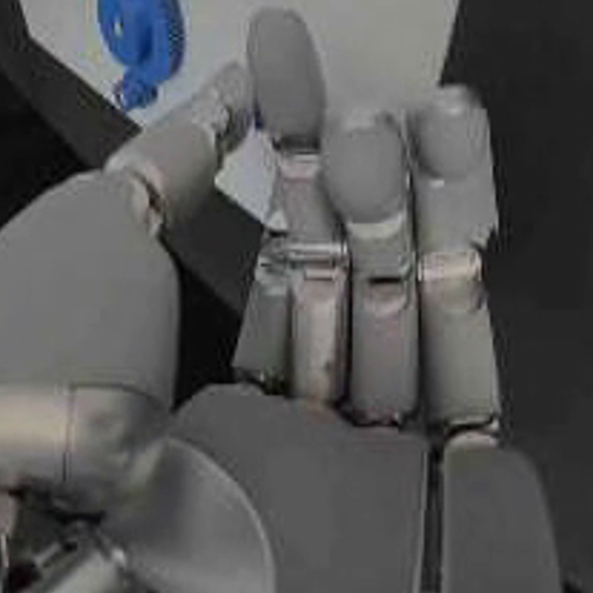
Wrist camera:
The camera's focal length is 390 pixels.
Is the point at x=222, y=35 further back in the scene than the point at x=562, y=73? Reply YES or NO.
YES
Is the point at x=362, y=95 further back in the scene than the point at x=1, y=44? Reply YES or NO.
NO
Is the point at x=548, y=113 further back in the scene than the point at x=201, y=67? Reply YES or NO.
NO
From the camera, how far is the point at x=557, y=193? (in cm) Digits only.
10.6
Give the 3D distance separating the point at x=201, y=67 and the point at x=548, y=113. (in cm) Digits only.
14.1
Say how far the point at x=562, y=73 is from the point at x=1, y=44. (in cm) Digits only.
66.5
